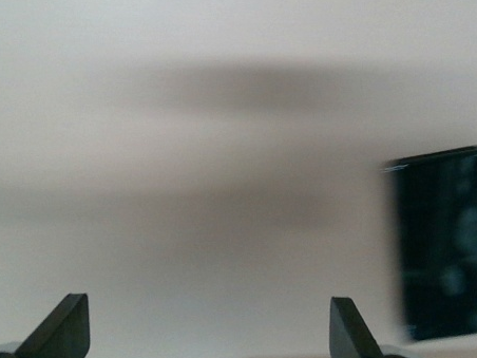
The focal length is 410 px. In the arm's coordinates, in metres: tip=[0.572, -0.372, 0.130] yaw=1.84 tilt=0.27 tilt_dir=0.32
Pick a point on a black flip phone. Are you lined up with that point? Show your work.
Black flip phone: at (440, 193)
Where the gripper would land: (218, 169)
Offset right in the picture ≈ 0.165 m
Offset up in the picture ≈ -0.025 m
Picture right, in the arm's axes = (cos(yaw), sin(yaw)) = (cos(1.84), sin(1.84)) = (-0.266, 0.964)
Picture up, in the arm's axes = (-sin(yaw), cos(yaw)) = (-0.964, -0.266)
Move = offset right * picture right + offset up * picture up = 0.165 * (-0.266, 0.964) + (-0.025) * (-0.964, -0.266) = (-0.020, 0.166) m
Goal = tip + move = (0.572, -0.372) + (-0.020, 0.166) = (0.552, -0.206) m
Distance to move = sqrt((-0.020)^2 + 0.166^2) = 0.167 m
Lined up (within 0.02 m)? 0.167 >= 0.02, so no
